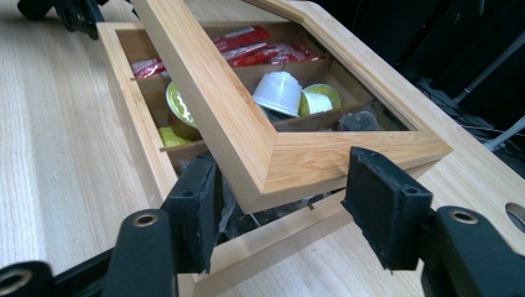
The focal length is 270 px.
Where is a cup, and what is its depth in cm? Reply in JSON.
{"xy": [277, 90], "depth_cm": 23.9}
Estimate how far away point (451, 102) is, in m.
1.918
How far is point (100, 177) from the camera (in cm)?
21.9
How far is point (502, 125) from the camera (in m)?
1.785
